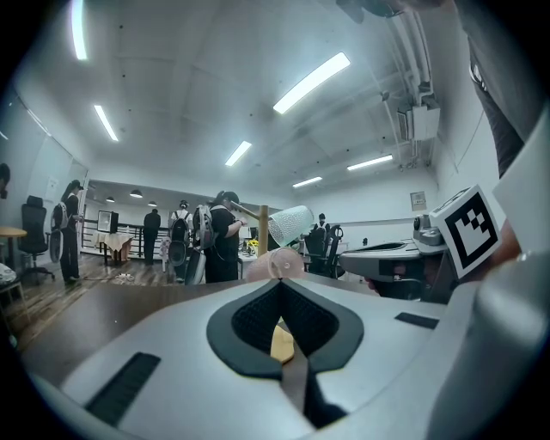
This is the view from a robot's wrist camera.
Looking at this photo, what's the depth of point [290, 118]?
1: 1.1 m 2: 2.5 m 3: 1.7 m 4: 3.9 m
2

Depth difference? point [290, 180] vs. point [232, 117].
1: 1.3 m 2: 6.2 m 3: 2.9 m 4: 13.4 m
3

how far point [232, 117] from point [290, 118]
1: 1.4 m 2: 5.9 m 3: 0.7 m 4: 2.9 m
1

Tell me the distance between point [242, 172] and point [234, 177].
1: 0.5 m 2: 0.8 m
1

